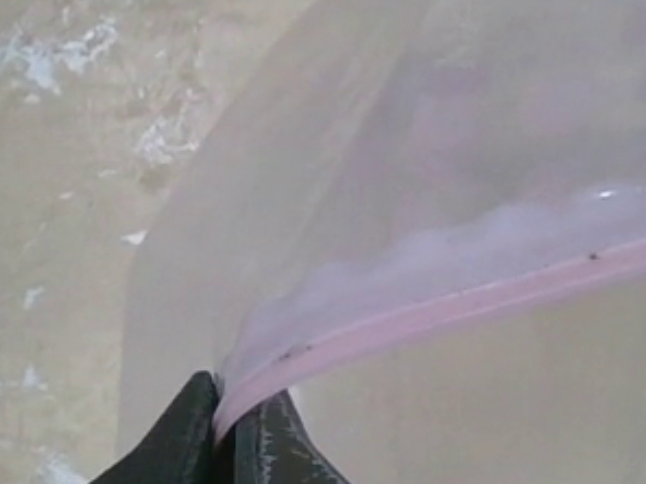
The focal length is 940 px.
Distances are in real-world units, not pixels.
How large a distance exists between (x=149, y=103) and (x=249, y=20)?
64mm

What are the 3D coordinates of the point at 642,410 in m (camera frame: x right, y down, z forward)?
(0.142, 0.075, 0.423)

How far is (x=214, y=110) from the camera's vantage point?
0.453 meters

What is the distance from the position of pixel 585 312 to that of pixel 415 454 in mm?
100

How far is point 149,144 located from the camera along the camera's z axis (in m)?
0.452

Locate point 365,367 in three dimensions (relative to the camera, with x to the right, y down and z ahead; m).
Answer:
(0.019, 0.057, 0.433)

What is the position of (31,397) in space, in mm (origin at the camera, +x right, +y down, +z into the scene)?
(-138, 74, 440)

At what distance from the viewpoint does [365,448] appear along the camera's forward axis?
0.428m

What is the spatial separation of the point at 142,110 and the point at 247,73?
5.4 centimetres

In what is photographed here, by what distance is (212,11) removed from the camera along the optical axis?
0.458 m

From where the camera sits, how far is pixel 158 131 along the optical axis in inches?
17.83

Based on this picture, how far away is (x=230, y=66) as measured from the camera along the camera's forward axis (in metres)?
0.455

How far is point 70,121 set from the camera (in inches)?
17.94

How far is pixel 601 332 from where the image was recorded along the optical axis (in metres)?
0.428

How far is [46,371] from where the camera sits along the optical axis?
0.441 meters
